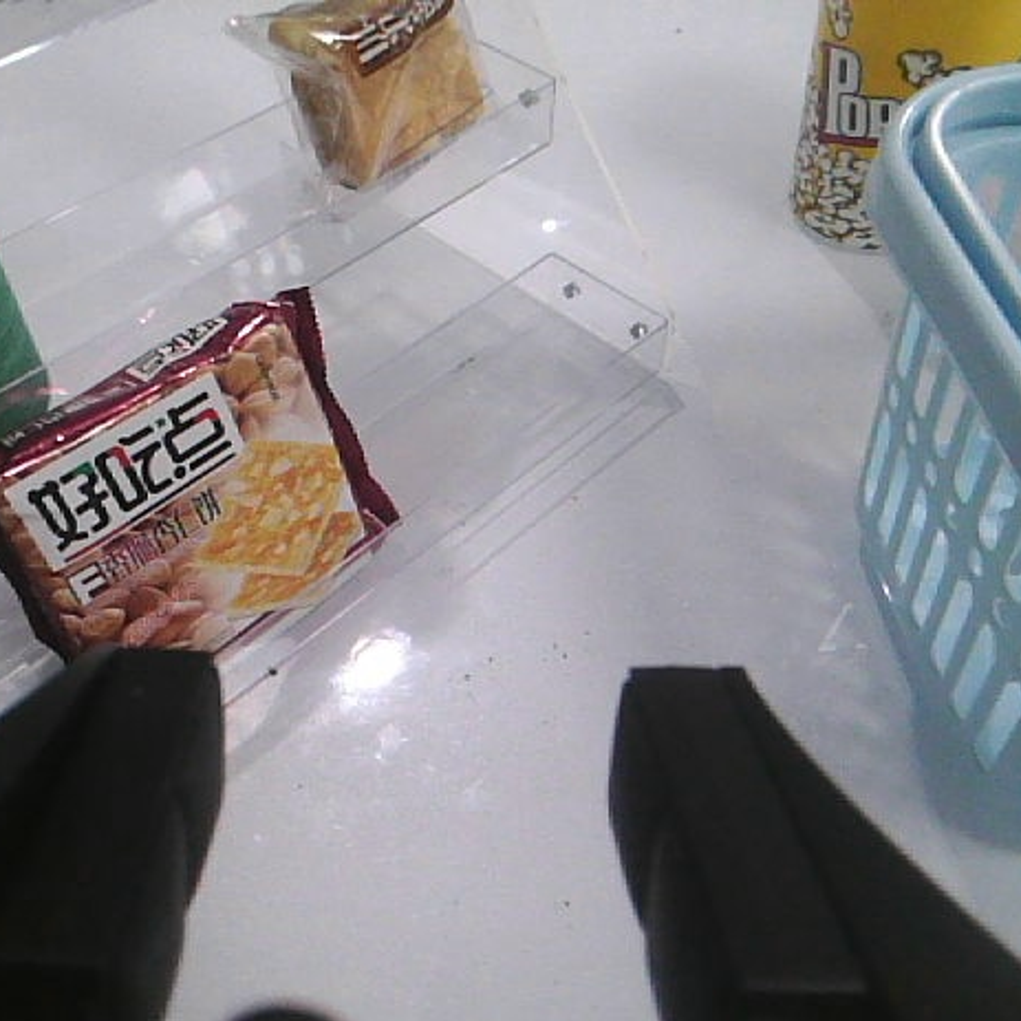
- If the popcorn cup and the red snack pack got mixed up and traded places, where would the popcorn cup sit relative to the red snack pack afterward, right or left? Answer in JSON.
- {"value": "left"}
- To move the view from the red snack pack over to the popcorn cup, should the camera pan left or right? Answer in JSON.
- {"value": "right"}
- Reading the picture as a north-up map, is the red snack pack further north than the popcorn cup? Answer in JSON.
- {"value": "no"}
